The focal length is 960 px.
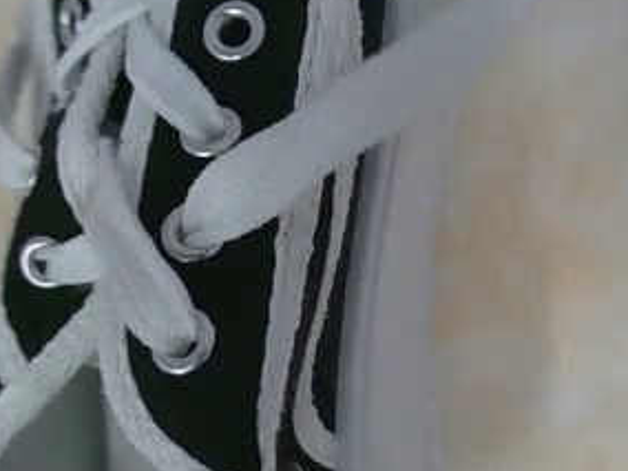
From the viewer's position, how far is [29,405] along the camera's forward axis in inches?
5.74

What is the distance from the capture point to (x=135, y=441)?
130 mm

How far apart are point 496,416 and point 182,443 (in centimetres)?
15.8

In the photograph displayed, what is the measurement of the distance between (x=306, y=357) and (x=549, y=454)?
15.2 centimetres

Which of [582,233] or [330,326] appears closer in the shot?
[330,326]

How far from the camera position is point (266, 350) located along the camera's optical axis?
129 millimetres

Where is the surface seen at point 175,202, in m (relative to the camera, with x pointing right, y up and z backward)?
(-0.019, 0.004, -0.132)

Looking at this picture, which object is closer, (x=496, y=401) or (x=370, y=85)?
(x=370, y=85)

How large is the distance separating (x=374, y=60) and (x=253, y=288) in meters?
0.036

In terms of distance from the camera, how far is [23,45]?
0.935ft

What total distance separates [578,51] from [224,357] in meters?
0.149

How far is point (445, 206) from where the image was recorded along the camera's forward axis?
258 millimetres

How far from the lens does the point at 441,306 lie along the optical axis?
26.4 cm

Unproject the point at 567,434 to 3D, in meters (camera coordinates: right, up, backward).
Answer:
(0.069, -0.055, -0.261)

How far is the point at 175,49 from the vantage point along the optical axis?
138mm

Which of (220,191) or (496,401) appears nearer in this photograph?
(220,191)

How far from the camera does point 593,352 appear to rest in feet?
0.835

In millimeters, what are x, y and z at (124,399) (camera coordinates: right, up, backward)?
(-26, -23, -131)

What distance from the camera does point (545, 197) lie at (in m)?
0.250

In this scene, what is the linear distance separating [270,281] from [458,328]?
14.2cm
